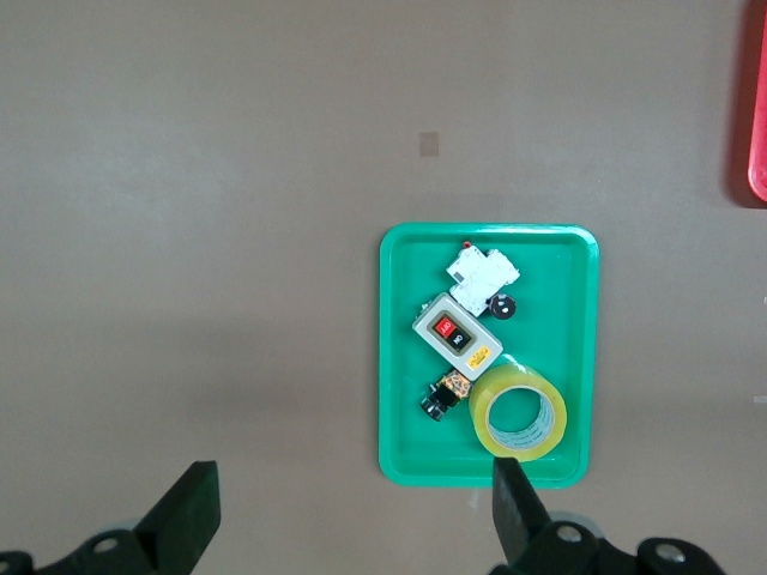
1. Would you say the green tray @ 409,361 is left or right of the gripper? Tell me briefly.
My answer: right.
2. The green tray @ 409,361: still ahead of the fingertips after they advance 7.4 inches in the direction they face? Write 1 for yes and 0 for no.
1
